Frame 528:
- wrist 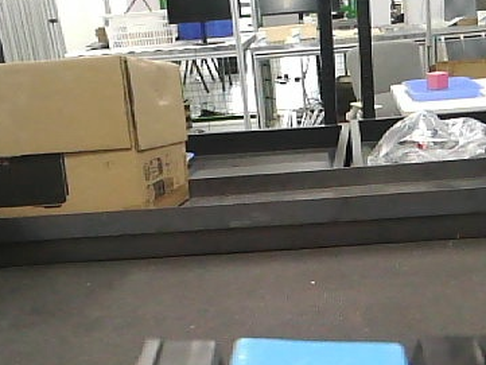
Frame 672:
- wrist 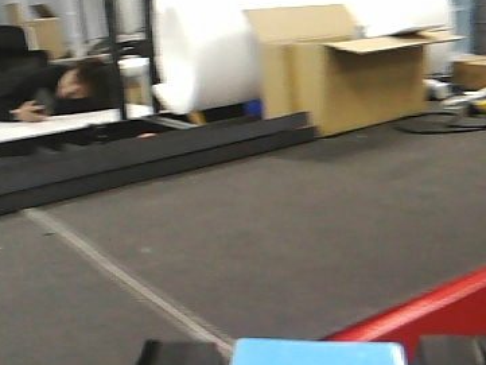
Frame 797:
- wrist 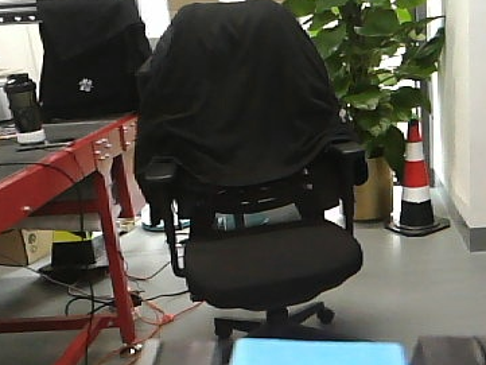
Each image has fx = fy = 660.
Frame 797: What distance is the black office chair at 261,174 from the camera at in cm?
Roughly 205.2 cm
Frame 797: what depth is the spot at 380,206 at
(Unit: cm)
Roughly 329.3 cm
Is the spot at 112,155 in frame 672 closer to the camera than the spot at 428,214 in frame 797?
Yes
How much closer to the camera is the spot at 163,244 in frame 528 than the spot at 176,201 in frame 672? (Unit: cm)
37.1 cm
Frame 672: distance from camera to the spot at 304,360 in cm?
Roughly 10.7 cm
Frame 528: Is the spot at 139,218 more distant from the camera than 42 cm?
Yes
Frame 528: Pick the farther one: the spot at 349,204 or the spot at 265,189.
The spot at 265,189
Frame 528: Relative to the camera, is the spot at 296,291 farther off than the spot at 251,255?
No
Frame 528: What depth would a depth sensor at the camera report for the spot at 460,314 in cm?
Roughly 69.9 cm
